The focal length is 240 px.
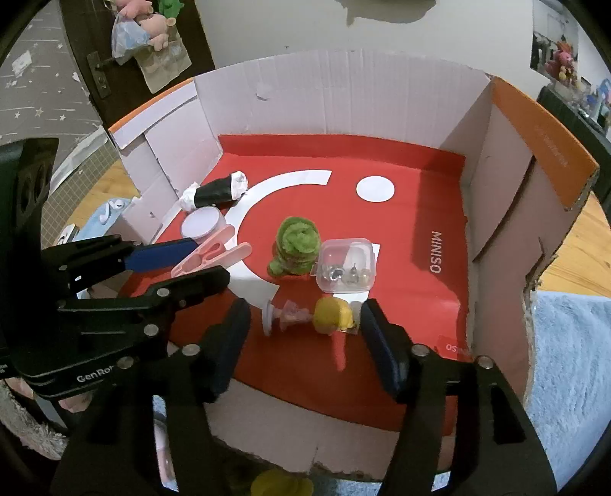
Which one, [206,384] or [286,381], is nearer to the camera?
[206,384]

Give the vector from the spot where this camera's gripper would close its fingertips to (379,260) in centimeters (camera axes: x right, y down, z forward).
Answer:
(4.9, -2.5, 2.0)

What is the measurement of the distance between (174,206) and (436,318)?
0.25m

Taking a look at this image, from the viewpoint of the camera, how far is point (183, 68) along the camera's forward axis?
939 millimetres

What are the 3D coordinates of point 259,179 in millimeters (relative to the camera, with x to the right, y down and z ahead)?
(-42, -62, 221)

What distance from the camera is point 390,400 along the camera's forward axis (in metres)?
0.09

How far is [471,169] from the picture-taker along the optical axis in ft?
0.52

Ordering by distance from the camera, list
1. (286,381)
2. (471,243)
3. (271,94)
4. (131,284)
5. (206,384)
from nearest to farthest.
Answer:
(206,384) < (286,381) < (471,243) < (131,284) < (271,94)

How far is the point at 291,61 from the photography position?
0.514 feet

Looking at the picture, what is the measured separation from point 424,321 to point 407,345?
0.165ft

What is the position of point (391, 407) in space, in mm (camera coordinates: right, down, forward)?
(44, 81, 90)

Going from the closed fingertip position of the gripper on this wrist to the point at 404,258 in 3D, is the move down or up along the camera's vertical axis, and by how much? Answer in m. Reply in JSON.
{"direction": "up", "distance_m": 0.027}

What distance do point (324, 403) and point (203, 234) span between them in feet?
0.48

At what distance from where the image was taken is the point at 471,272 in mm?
128

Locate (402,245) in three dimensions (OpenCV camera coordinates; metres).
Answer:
(0.068, 0.002, 0.152)

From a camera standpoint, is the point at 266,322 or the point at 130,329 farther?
the point at 266,322

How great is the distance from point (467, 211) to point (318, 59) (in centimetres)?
17.2

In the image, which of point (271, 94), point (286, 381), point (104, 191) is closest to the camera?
point (286, 381)

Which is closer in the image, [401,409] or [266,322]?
[401,409]

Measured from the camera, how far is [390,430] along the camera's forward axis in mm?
81

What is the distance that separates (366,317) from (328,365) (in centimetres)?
3.5

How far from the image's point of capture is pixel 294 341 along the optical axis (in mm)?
124

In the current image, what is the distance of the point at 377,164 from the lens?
20.2 cm

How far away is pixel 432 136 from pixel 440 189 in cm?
4.6

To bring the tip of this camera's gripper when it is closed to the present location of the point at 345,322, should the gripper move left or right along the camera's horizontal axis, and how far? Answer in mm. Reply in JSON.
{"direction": "right", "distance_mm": 20}

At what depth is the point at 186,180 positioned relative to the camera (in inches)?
8.71

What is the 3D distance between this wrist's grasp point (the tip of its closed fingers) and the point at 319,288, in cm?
1.9
